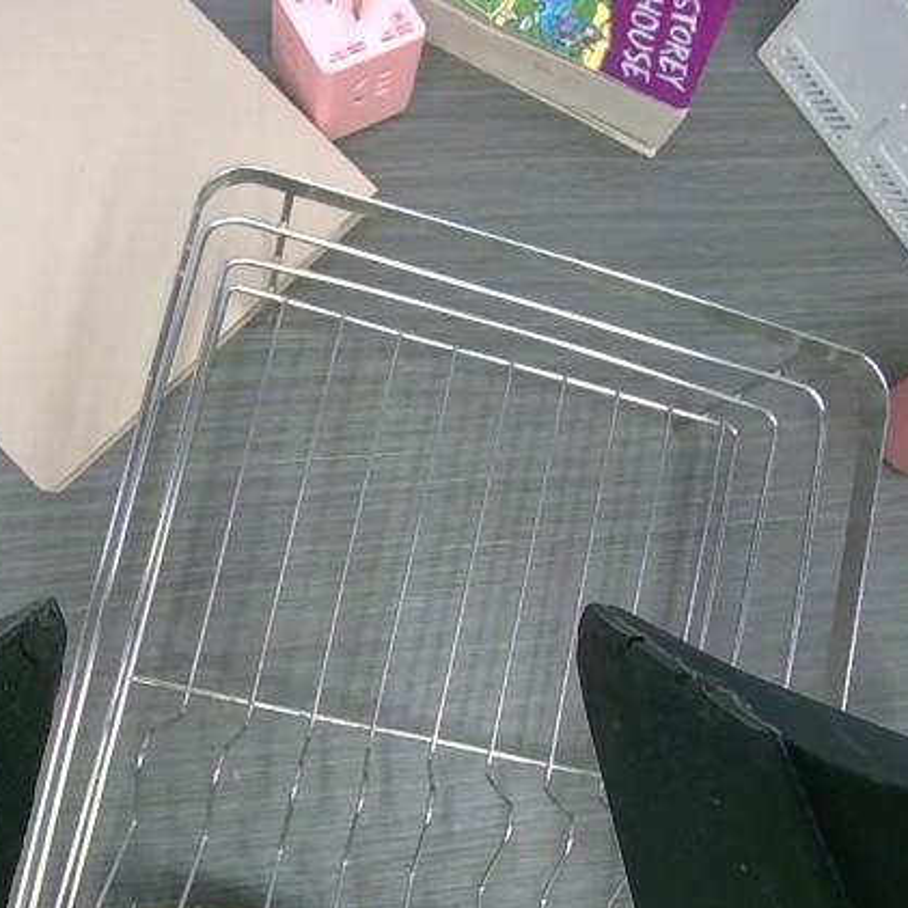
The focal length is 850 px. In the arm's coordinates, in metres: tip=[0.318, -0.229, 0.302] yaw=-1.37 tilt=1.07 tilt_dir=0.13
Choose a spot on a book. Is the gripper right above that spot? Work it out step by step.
Book: pixel (613, 63)
Where the gripper would land: (268, 661)
Offset right in the picture ≈ 0.180 m
Offset up in the picture ≈ 0.319 m
Picture right, in the arm's axes = (cos(yaw), sin(yaw)) = (cos(-1.37), sin(-1.37)) = (0.199, -0.980)
Picture up, in the arm's axes = (-sin(yaw), cos(yaw)) = (0.980, 0.199)
Move = offset right · picture right + offset up · picture up = 0.180 · (0.199, -0.980) + 0.319 · (0.980, 0.199) = (0.348, -0.113) m
Goal = tip + move = (0.318, -0.229) + (0.348, -0.113) = (0.666, -0.342) m
Length of the move = √(0.348² + (-0.113)²) = 0.366 m
Lined up (within 0.02 m)? 0.366 ≥ 0.02, so no
